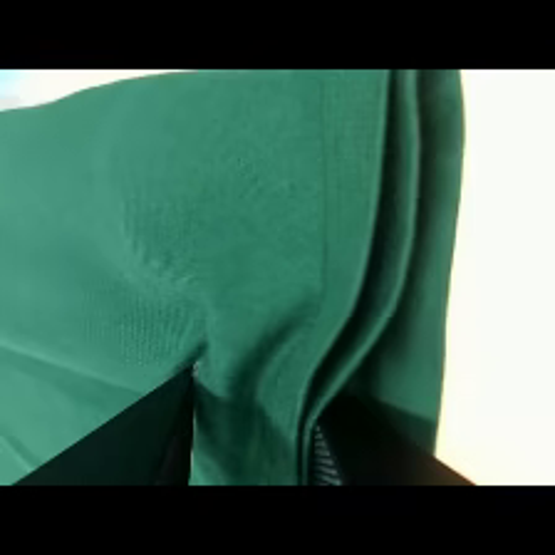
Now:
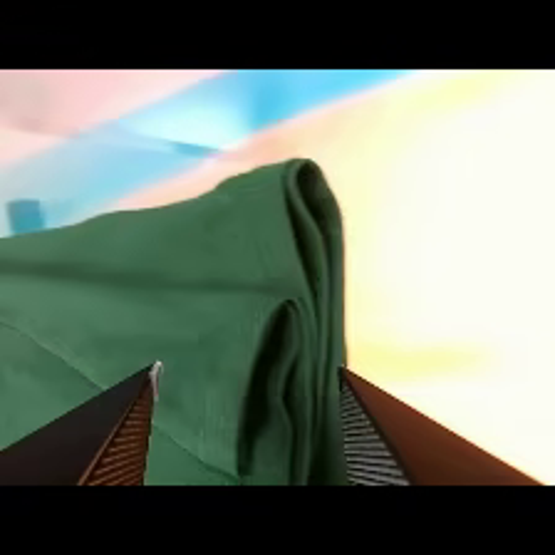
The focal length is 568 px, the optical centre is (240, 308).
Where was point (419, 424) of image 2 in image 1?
on the gripper
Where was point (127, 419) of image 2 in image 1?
on the gripper
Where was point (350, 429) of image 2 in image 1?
on the gripper
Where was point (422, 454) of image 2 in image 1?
on the gripper
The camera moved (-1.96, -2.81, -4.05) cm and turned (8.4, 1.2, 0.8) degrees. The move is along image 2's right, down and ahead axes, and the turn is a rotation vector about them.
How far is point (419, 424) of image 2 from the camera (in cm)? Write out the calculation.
Same point in image 1: it moves with the camera, so can't triangulate
Depth by eye ≈ 15.9 cm
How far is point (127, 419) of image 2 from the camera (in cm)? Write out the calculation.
Same point in image 1: it moves with the camera, so can't triangulate
Depth by eye ≈ 15.5 cm
